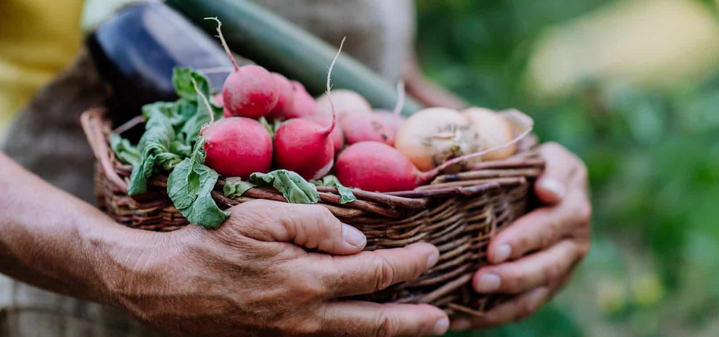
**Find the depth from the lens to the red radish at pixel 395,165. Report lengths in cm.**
42.6 centimeters, roughly.

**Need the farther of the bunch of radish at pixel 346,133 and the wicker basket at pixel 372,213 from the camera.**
The farther one is the bunch of radish.

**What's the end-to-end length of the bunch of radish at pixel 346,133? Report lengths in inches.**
It comes to about 6.7 inches.

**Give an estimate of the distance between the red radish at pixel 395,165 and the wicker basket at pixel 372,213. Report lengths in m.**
Just about 0.034 meters.

